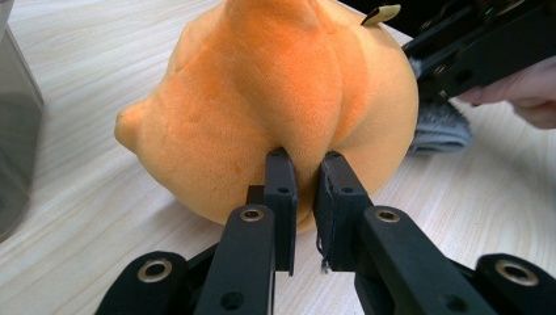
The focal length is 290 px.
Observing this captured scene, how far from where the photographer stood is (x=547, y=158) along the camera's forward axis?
0.828ft

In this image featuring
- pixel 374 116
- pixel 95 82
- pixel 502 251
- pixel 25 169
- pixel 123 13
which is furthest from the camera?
pixel 123 13

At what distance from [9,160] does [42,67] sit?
0.406 feet

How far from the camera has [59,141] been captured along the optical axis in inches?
7.32

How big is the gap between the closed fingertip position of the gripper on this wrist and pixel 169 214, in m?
0.095

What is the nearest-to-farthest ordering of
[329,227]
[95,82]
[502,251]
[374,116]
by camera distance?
[329,227], [374,116], [502,251], [95,82]

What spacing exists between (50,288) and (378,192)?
0.196m

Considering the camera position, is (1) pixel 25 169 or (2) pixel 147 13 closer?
(1) pixel 25 169

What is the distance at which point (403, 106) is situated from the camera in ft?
0.379

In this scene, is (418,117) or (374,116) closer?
(374,116)

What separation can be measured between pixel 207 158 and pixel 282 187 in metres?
0.038

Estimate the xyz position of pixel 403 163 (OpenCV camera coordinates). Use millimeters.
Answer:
(98, 4, 222)

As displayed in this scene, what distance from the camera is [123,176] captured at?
17.8 cm

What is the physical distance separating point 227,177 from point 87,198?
0.362ft

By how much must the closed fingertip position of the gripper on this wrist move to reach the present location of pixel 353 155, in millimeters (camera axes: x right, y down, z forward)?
(21, -8, 3)

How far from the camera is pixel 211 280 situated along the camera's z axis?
52 mm

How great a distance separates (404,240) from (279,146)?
5.3 centimetres

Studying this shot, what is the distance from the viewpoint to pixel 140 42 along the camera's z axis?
265 mm

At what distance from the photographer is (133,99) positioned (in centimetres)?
21.9

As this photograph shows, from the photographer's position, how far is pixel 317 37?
9.1 centimetres

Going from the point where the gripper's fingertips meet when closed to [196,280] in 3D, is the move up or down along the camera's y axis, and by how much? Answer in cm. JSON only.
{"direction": "down", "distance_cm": 2.0}

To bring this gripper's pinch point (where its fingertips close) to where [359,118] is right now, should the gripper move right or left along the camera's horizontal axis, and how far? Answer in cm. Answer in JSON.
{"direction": "right", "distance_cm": 1.9}

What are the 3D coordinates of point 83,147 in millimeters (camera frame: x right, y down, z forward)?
(-128, -7, 186)

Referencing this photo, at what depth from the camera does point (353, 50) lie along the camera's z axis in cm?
9.8

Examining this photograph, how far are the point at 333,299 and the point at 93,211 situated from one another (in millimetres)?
143

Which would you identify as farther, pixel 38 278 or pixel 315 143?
pixel 38 278

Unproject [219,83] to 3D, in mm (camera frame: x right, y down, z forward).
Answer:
(-20, -26, 98)
